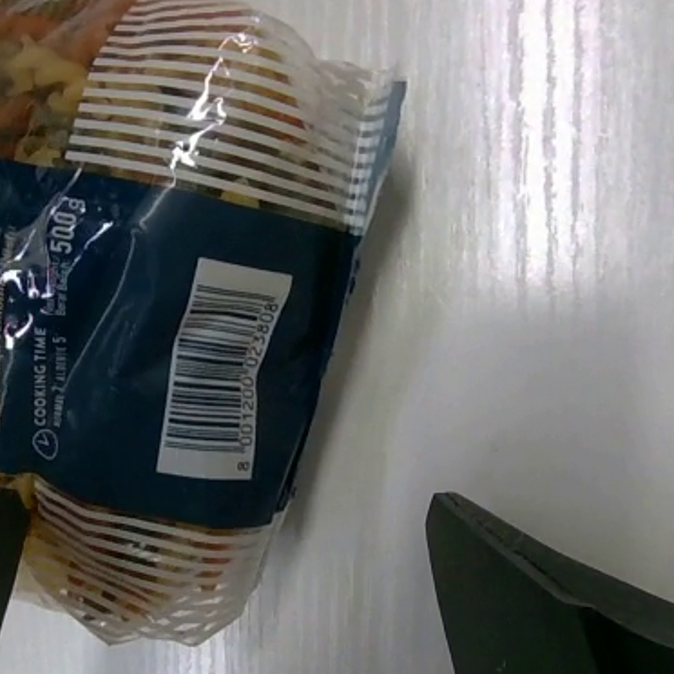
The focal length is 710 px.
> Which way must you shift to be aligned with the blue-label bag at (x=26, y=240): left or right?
left
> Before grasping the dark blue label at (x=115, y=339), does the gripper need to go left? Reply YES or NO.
YES
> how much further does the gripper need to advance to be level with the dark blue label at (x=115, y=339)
0.9 centimeters
